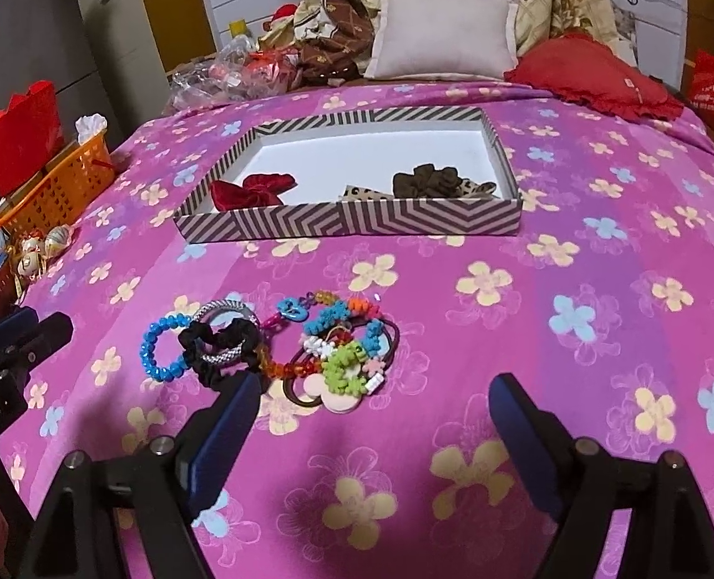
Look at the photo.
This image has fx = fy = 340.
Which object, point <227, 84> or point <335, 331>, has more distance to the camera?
point <227, 84>
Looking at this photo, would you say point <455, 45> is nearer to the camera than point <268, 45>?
yep
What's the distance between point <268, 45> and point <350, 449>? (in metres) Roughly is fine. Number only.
1.17
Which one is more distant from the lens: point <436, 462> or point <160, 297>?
point <160, 297>
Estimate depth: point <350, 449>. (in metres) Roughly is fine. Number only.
0.17
